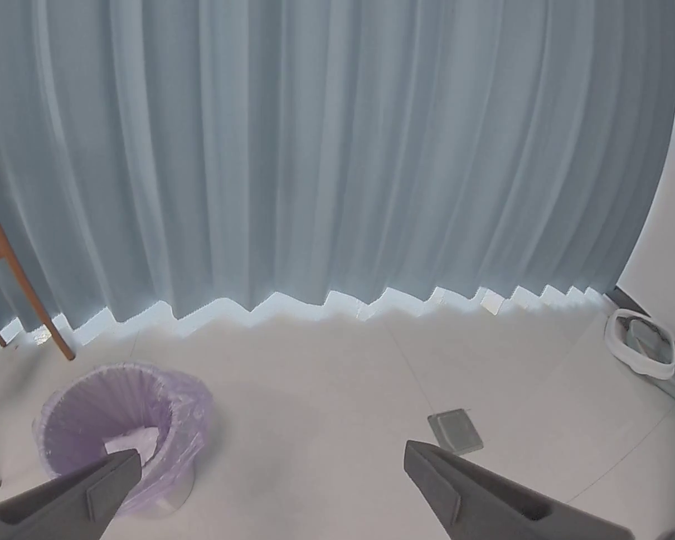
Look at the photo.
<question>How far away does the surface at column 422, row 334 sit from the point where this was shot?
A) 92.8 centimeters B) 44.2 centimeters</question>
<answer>A) 92.8 centimeters</answer>
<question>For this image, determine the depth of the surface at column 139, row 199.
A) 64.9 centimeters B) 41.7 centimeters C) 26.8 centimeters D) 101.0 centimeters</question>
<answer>A) 64.9 centimeters</answer>
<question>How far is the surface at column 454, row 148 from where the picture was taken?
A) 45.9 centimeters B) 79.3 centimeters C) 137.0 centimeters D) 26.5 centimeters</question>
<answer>B) 79.3 centimeters</answer>
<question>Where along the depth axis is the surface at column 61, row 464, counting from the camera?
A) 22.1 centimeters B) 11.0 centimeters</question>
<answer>A) 22.1 centimeters</answer>
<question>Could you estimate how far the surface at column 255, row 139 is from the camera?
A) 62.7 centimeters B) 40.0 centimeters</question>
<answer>A) 62.7 centimeters</answer>
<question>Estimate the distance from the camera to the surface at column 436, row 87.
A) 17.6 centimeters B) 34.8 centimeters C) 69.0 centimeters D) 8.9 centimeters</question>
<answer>C) 69.0 centimeters</answer>
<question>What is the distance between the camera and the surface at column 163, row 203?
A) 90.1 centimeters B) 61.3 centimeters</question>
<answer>B) 61.3 centimeters</answer>
